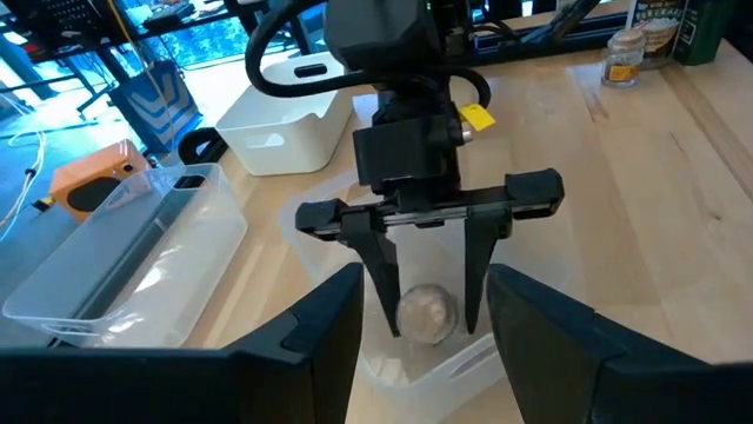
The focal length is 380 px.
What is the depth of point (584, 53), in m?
0.550
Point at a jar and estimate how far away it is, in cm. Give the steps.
Position in the image: (426, 312)
Endpoints: (398, 314), (458, 314)
Size in pixels = 458 - 398 = 60 px
Real size ≈ 3.8 cm
Depth = focal length · real size / size in pixels = 380 · 3.8 / 60 = 24.1 cm
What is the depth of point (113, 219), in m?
0.431
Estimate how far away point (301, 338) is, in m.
0.064
